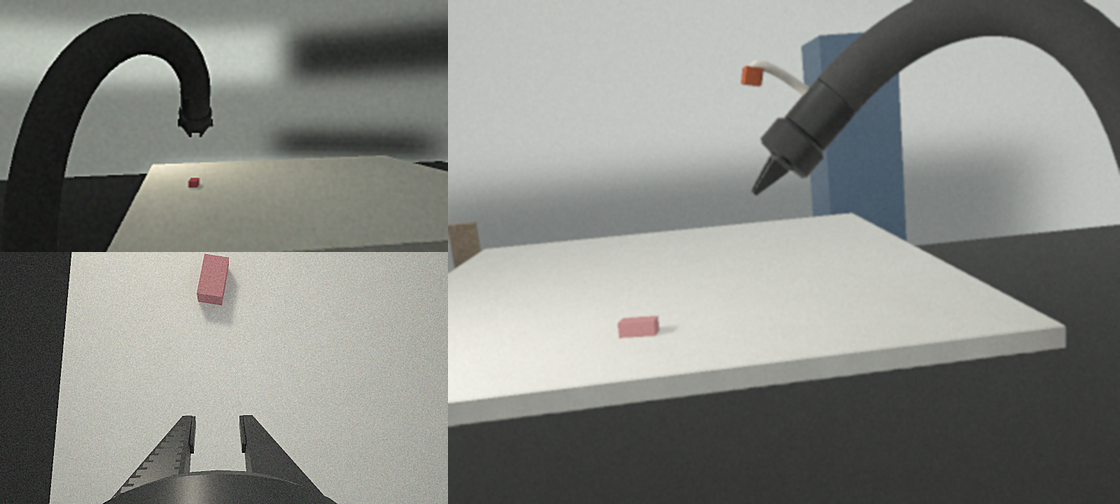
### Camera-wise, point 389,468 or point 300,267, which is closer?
point 389,468

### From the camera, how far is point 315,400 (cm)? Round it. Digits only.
32

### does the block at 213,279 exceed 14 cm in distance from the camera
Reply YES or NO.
YES

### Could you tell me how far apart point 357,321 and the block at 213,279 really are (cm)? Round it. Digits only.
17

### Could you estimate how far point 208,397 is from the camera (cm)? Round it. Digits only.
31

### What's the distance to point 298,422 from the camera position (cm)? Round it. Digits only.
31

